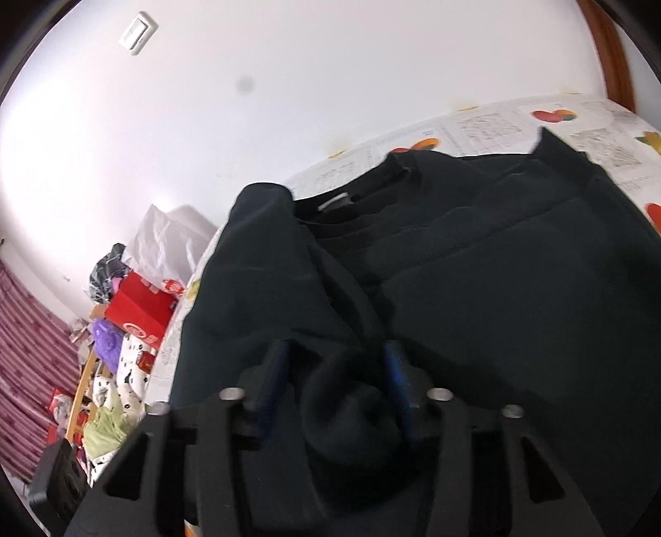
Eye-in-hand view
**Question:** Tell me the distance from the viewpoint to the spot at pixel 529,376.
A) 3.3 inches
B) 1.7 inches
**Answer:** A

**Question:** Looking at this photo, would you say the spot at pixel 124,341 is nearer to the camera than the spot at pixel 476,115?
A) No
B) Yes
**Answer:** A

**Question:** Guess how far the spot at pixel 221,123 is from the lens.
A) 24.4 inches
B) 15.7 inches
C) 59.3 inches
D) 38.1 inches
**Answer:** B

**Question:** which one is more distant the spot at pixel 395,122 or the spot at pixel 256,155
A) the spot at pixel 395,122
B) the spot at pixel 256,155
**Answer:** B

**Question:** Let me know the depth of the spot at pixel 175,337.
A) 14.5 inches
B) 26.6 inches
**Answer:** A

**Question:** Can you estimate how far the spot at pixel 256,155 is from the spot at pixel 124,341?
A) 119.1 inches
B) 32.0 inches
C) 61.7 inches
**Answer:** C

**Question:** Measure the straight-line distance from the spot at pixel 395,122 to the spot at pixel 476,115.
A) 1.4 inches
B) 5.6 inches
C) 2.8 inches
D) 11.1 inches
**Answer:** B

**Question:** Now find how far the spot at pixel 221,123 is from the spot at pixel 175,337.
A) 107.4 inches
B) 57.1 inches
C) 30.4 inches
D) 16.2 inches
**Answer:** D

